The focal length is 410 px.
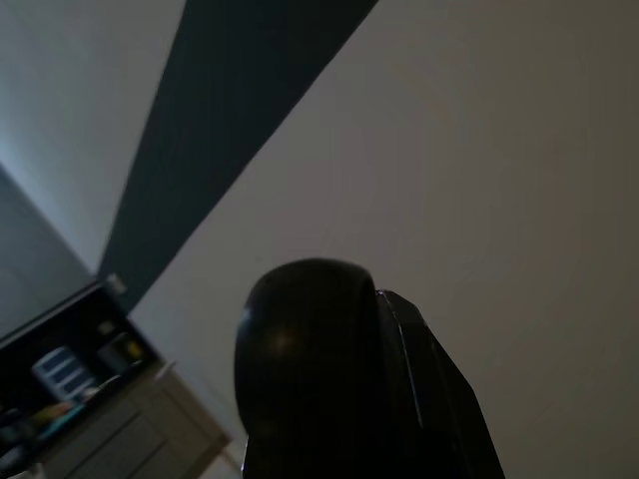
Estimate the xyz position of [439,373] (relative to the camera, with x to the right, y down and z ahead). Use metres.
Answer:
(0.022, 0.025, 0.073)

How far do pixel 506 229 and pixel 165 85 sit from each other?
0.42m

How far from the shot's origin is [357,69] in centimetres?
35.3

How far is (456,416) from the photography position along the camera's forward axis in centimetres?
6.8

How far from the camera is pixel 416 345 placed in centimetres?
7.7

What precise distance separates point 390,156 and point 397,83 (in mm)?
68

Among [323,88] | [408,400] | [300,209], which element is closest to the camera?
[408,400]

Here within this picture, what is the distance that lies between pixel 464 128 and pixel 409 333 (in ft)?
0.95

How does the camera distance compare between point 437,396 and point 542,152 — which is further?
point 542,152

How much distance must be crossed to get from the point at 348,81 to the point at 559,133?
0.18 metres

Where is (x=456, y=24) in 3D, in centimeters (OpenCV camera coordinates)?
(10.0, -15.2, 29.1)

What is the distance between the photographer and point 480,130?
0.32m

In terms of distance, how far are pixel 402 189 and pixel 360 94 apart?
9.8 cm

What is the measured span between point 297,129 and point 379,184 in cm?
10.4

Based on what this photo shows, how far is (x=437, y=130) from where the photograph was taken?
343 millimetres

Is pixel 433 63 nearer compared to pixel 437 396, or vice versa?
pixel 437 396

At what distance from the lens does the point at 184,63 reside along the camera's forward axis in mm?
449

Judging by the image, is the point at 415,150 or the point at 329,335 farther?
the point at 415,150

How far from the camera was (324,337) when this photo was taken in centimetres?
6.9

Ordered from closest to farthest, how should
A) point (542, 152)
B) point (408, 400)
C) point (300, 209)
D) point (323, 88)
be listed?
1. point (408, 400)
2. point (542, 152)
3. point (323, 88)
4. point (300, 209)

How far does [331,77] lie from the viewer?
1.213 feet

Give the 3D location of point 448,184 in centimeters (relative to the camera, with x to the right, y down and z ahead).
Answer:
(11.7, -4.6, 36.5)

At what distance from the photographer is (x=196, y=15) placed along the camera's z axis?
0.40 m
